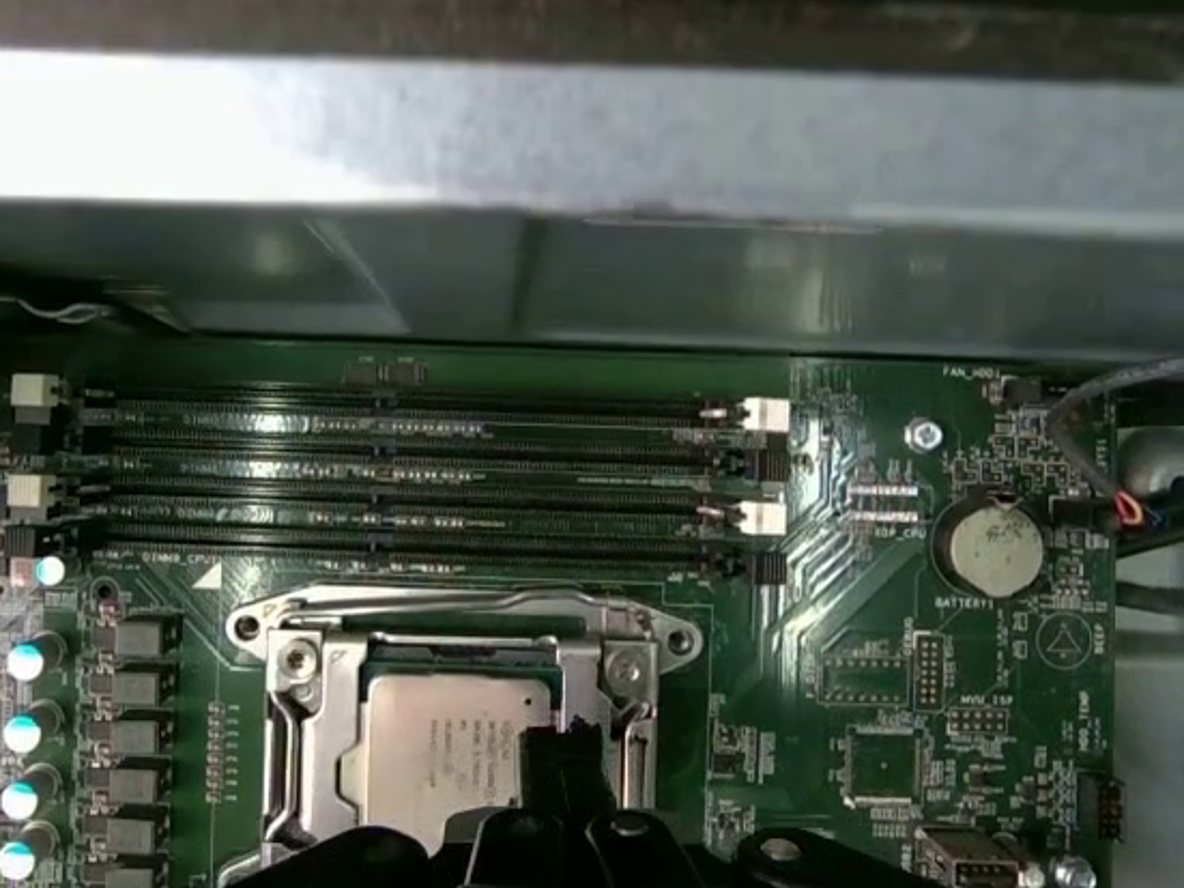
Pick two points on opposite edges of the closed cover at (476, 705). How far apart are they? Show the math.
True span ≈ 8.4 cm
Edges: (266, 727), (659, 687)
Apparent span = √((659 − 266)² + (727 − 687)²) = 395 px
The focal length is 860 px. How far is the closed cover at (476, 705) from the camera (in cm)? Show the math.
Distance = focal length × true span ÷ apparent span = 860 × 8.4 ÷ 395 = 18.3 cm
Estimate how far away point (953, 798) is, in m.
0.184
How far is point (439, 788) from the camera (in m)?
0.177
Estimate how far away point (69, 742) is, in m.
0.185
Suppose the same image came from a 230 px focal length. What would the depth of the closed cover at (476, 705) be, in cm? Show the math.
Distance = focal length × true span ÷ apparent span = 230 × 8.4 ÷ 395 = 4.9 cm
